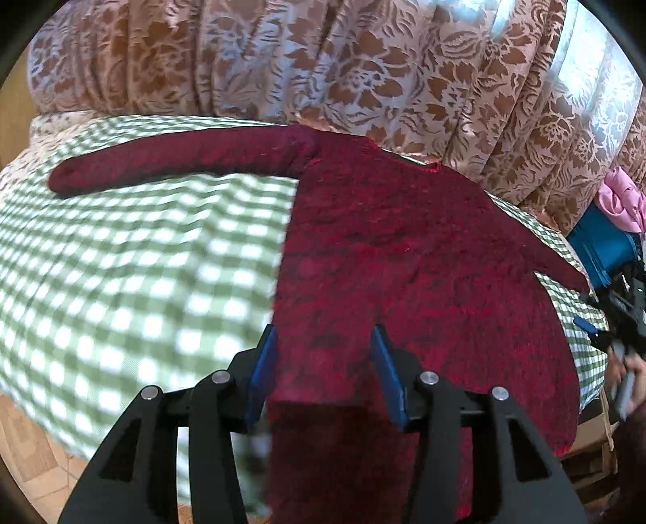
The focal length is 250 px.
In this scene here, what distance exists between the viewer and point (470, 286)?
0.741 ft

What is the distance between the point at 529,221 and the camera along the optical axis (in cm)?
53.8

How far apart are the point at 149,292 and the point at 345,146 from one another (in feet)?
1.127

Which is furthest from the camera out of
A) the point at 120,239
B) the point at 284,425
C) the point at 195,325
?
the point at 120,239

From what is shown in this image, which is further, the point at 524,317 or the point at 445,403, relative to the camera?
the point at 524,317

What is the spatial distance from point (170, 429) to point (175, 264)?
0.137 metres

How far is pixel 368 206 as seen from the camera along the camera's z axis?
27.1 centimetres

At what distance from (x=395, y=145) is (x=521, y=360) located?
52.8 cm

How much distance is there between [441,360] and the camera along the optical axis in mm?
158

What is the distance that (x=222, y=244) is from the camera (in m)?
0.199

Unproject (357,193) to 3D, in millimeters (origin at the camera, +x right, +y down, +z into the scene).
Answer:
(42, -92, 285)

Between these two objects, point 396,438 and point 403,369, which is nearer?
point 403,369

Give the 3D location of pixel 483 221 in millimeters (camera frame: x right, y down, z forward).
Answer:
(260, -78, 335)

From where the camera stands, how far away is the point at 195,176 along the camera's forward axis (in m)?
0.258

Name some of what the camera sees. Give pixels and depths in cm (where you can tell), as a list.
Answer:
- dark red knit sweater (404, 258): 22.3 cm
- blue bag (606, 242)
- brown floral curtain (323, 61): 34.8 cm
- green-and-white checked tablecloth (133, 262): 16.3 cm

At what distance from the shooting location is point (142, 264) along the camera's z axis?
16.1cm

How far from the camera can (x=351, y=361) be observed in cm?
14.4

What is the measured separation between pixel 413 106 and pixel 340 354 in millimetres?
566
